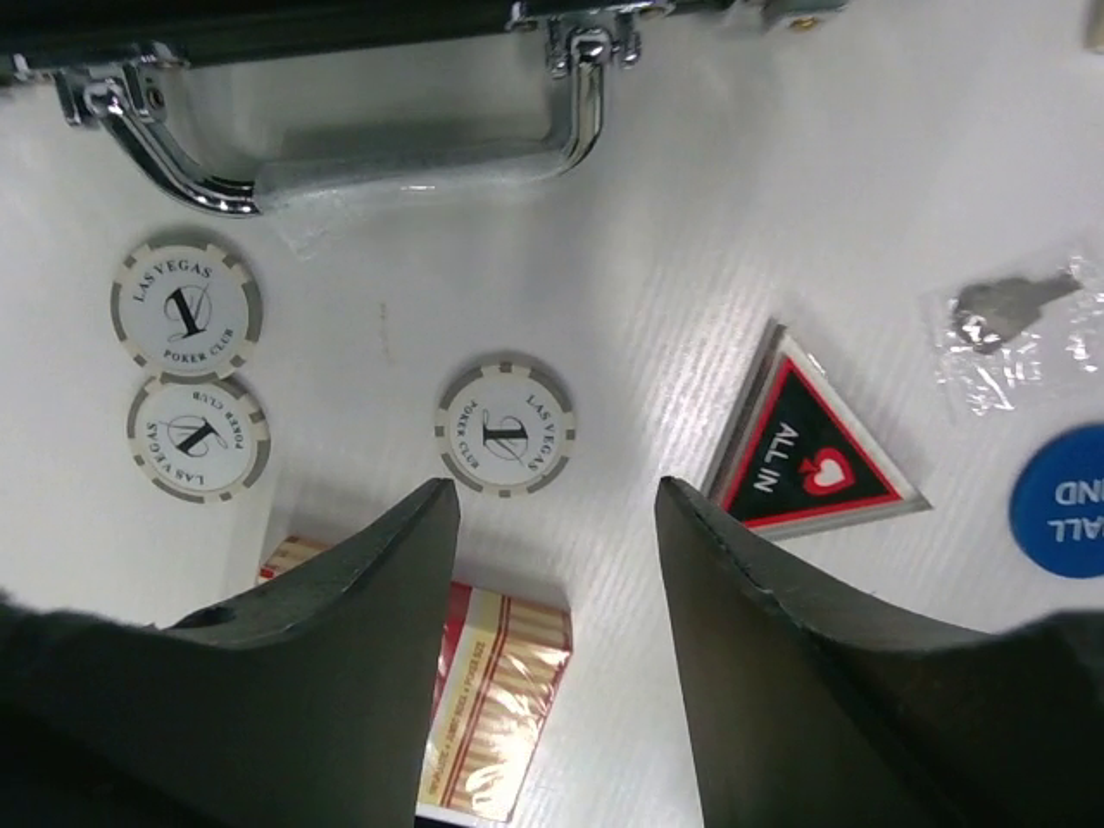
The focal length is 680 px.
The real-world width of the grey-and-white poker chip at [200, 440] is close to 0.041 m.
To grasp the grey-white poker chip at [504, 414], the gripper must open about 0.040 m.
The distance between the lens and the grey-white poker chip at [504, 414] is 0.193 m.
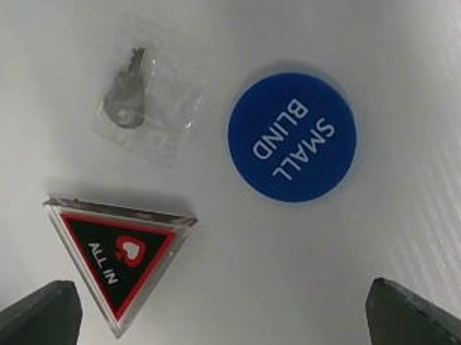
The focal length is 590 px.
The real-world width of the blue button at [290, 125] is close to 0.048 m.
The distance between the lens and the blue button at [290, 125] is 0.218 m.
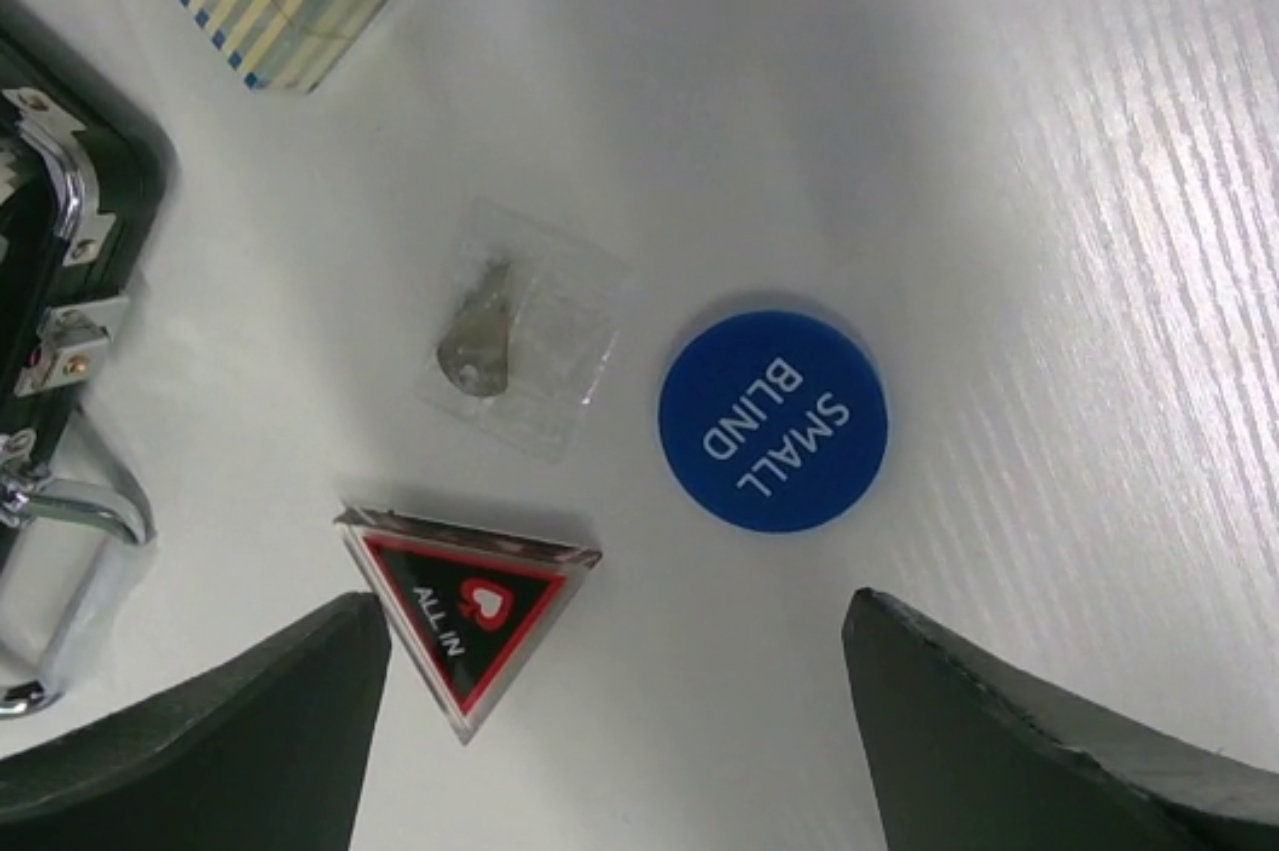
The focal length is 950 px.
The distance between the lens and the blue button at [772, 412] is 0.199 m.
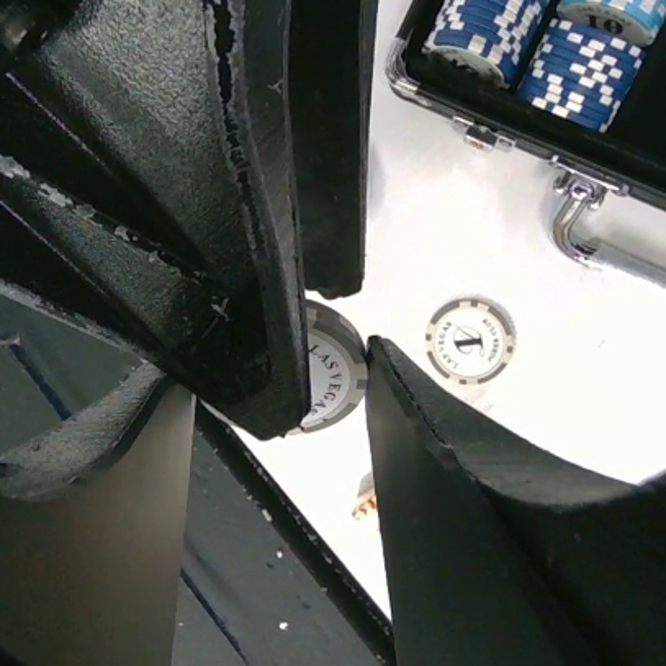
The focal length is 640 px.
The distance between the lens and the case handle at [583, 195] is 0.261 m.
